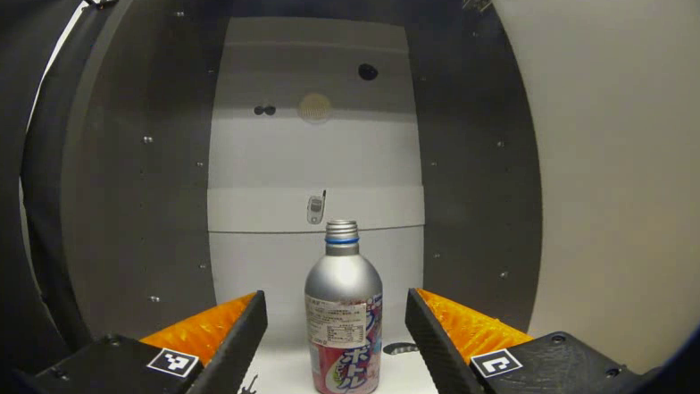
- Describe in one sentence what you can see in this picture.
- A silver metal bottle with a colourful label covered in Japanese writing stands between two black and orange gripper fingers, in front of a white and dark grey backdrop with a few small dark pictures on it.
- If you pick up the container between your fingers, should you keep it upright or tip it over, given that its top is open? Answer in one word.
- Upright
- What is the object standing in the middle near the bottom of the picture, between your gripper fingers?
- A silver metal bottle
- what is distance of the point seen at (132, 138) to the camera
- approximately 16.8 centimetres
